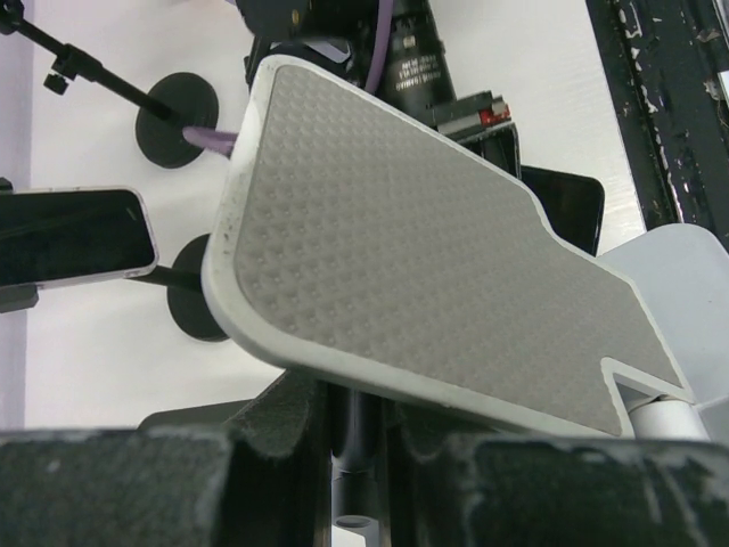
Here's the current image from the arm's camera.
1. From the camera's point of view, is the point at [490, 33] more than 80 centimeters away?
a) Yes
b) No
b)
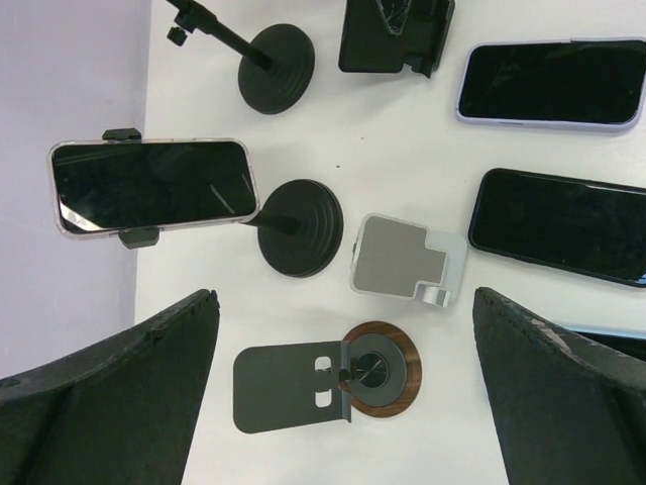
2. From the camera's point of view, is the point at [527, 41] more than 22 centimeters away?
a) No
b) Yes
b)
